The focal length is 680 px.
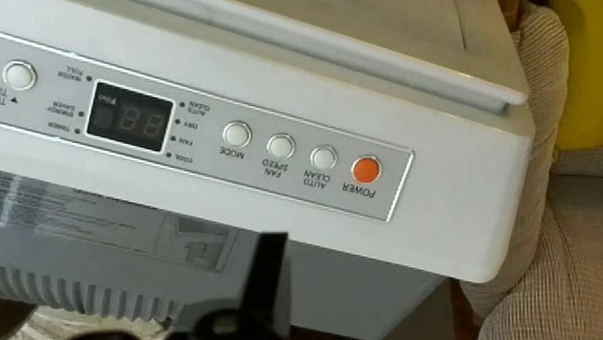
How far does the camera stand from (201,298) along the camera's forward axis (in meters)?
0.490

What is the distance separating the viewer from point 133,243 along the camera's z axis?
0.451 m

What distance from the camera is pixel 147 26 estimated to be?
357 millimetres

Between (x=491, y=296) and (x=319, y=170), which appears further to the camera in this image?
(x=491, y=296)

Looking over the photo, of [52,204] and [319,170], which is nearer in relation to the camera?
[319,170]

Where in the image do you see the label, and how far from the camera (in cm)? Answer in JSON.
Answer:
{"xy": [110, 218], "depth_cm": 43.2}

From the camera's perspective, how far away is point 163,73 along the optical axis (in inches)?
14.42

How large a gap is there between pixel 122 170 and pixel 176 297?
14.1cm

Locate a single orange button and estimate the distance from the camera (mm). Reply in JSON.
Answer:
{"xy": [366, 170], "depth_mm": 396}

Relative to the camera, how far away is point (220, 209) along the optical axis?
396mm

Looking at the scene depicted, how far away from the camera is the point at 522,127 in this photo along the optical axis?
1.327 feet

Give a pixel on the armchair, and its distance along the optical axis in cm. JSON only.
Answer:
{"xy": [584, 291], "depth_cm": 77.4}

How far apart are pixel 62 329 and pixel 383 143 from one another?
1.799 ft

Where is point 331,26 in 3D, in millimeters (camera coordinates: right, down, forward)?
(17, -81, 379)

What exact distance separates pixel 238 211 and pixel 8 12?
0.520ft

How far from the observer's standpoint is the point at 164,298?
0.493m

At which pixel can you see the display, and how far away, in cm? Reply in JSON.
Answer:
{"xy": [130, 120], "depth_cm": 37.3}

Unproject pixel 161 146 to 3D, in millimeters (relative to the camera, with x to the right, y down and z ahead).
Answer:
(-77, -13, 380)

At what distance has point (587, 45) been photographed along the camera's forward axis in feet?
2.204

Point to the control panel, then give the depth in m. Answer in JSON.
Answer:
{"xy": [35, 113], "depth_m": 0.368}

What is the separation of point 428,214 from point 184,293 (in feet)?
0.613

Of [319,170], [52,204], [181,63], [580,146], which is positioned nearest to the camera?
[181,63]
